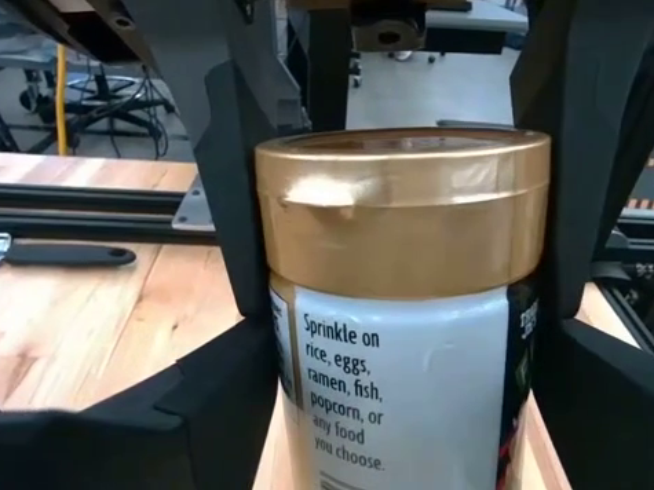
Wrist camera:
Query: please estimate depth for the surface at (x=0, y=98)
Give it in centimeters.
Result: I'd estimate 253.9 cm.
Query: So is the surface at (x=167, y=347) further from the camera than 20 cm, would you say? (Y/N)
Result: Y
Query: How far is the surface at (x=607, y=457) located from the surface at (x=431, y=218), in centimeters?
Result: Close to 4.8 cm.
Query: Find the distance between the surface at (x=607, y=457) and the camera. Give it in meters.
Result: Close to 0.067 m.
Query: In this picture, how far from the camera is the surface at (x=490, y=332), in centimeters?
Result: 7.6 cm from the camera.
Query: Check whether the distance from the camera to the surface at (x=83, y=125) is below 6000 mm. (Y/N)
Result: Y
